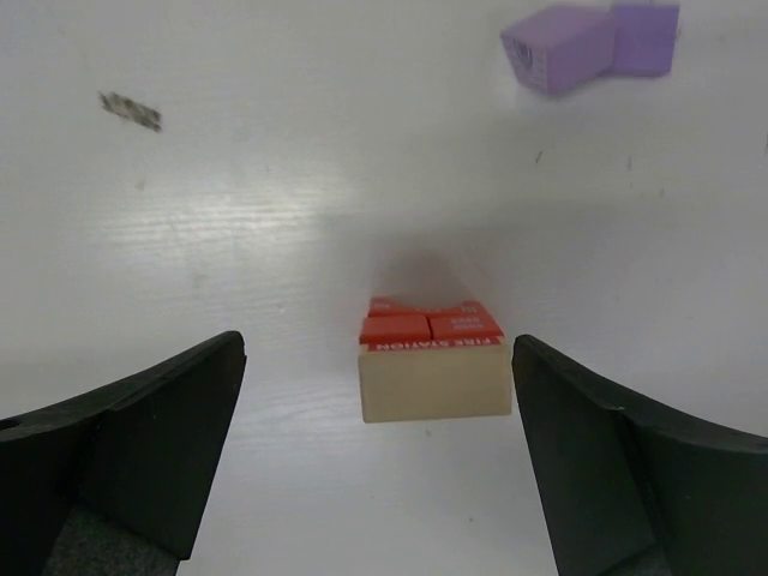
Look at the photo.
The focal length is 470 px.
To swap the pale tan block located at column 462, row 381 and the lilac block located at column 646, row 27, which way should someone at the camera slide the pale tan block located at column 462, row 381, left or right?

Right

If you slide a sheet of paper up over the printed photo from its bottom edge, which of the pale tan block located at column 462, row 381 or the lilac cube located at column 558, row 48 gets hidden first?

The pale tan block

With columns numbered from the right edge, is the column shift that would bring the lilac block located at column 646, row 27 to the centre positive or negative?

Positive

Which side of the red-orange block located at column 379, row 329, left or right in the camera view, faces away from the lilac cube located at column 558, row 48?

Left

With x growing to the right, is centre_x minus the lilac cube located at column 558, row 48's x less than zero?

Yes

